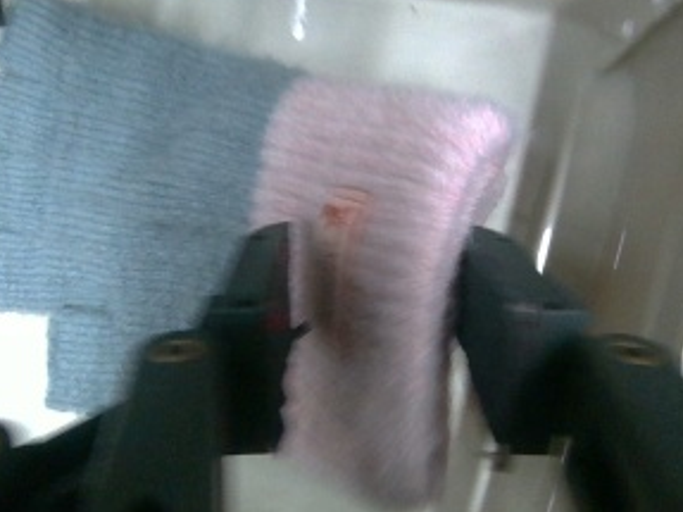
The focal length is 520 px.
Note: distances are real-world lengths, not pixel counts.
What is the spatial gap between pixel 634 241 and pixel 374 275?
84mm

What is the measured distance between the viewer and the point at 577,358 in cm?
7.4

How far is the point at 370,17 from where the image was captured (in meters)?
0.148

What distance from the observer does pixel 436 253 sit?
9.2 cm

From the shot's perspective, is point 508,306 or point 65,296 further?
point 65,296

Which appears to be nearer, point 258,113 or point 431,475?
point 431,475

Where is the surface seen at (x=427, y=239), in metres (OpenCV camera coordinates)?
(0.015, -0.003, 0.092)

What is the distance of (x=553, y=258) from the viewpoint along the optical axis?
14.2 cm

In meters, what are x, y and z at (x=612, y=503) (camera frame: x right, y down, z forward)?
(0.032, 0.029, 0.062)

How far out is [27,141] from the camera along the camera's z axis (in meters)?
0.147

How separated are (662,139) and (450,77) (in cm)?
5.8

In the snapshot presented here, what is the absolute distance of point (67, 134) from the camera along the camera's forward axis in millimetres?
146

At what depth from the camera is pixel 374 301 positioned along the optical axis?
0.096 m

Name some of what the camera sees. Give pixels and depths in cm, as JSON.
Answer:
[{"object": "glove", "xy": [215, 203], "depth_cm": 13.7}, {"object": "box", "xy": [179, 179], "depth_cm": 14.1}]

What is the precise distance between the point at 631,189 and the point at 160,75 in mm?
133

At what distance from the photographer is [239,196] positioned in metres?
0.135
